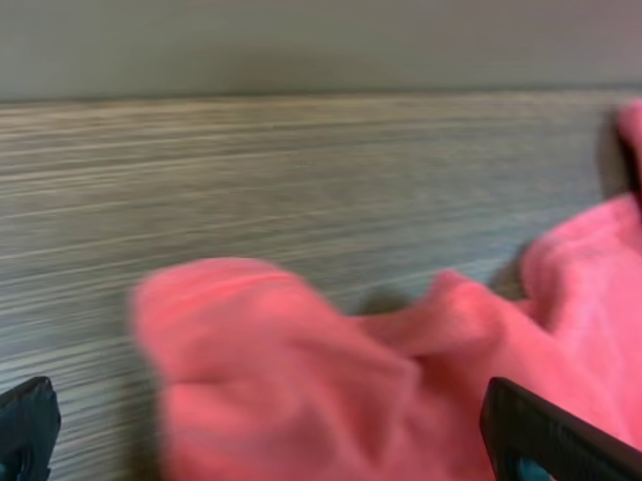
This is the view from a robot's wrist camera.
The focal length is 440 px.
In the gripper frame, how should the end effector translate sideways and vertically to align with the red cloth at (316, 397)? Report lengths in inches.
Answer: right by 0.5, down by 1.0
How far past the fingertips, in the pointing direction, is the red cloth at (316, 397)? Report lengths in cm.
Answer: 2.7
